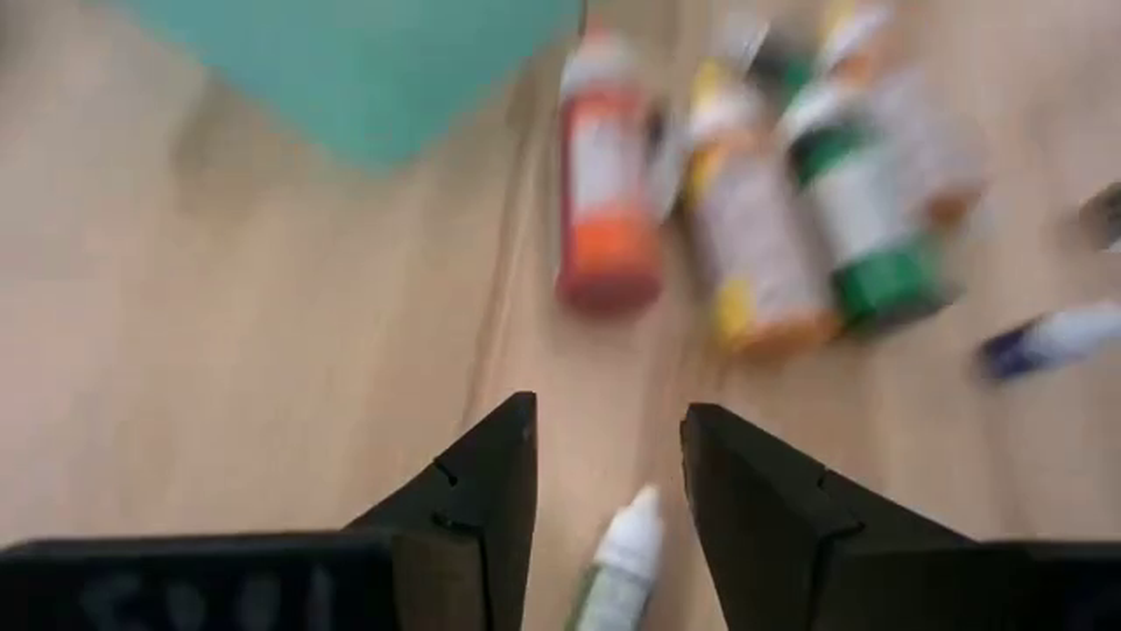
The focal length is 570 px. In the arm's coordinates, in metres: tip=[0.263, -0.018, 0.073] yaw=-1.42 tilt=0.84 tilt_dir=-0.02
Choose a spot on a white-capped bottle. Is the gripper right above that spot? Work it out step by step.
White-capped bottle: pixel (617, 561)
Spot straight below the gripper: (554, 491)
Gap right in the image: about 0.017 m
Gap up in the image: about -0.020 m
Image right, in the arm's axes = (cos(yaw), sin(yaw)) = (cos(-1.42), sin(-1.42)) = (0.150, -0.989)
Image up, in the arm's axes = (-sin(yaw), cos(yaw)) = (0.989, 0.150)
Move = gap right * image right + gap up * image up = 0.017 * (0.150, -0.989) + (-0.020) * (0.989, 0.150) = (-0.017, -0.020) m
New position = tip + move = (0.263, -0.018) + (-0.017, -0.020) = (0.246, -0.038) m
Length of the move = sqrt((-0.017)^2 + (-0.020)^2) = 0.026 m
Lined up (within 0.02 m)? 0.026 >= 0.02, so no
